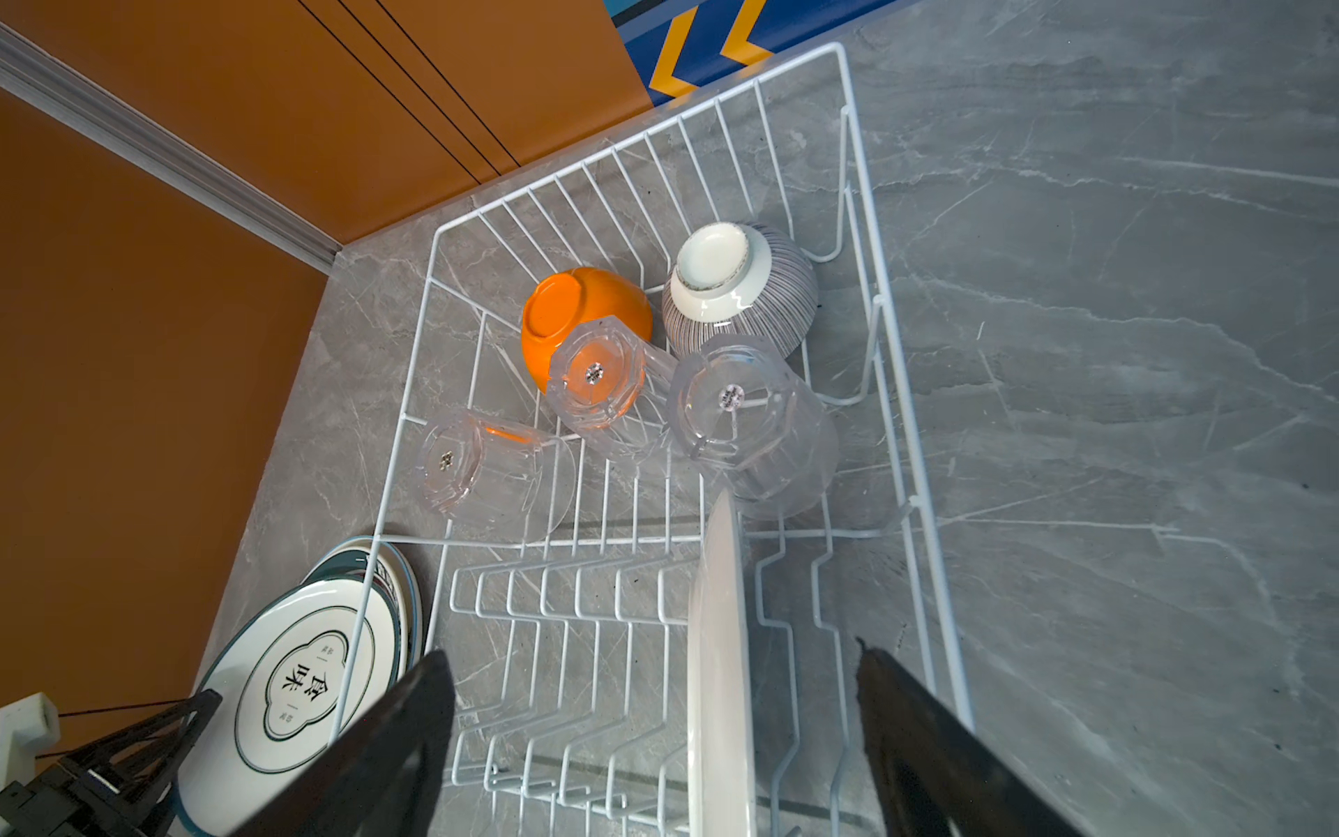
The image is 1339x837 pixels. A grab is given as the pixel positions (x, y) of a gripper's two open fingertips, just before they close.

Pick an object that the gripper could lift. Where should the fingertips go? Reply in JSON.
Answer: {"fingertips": [[455, 537], [501, 407]]}

